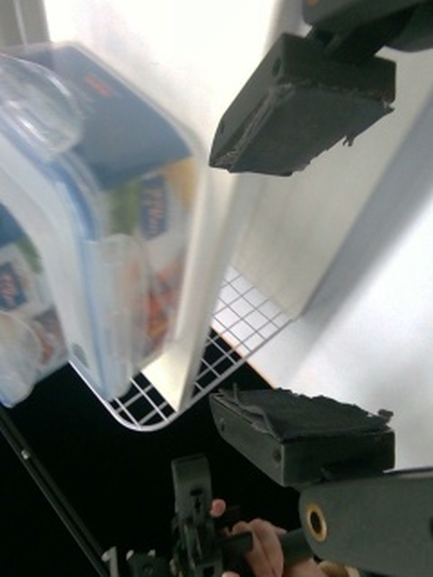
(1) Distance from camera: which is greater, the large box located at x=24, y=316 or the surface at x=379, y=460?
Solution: The large box located at x=24, y=316
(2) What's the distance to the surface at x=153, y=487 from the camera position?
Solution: Approximately 104.7cm
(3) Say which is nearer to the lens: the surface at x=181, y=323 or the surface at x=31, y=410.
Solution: The surface at x=181, y=323
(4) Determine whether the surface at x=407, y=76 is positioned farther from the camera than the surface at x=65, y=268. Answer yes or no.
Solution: Yes
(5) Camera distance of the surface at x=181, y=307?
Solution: Approximately 25.7cm
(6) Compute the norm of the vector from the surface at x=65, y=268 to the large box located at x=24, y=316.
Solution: Approximately 4.2cm
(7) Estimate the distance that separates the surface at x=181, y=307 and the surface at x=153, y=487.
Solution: Approximately 96.8cm
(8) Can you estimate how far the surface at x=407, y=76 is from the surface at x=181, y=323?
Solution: Approximately 22.8cm
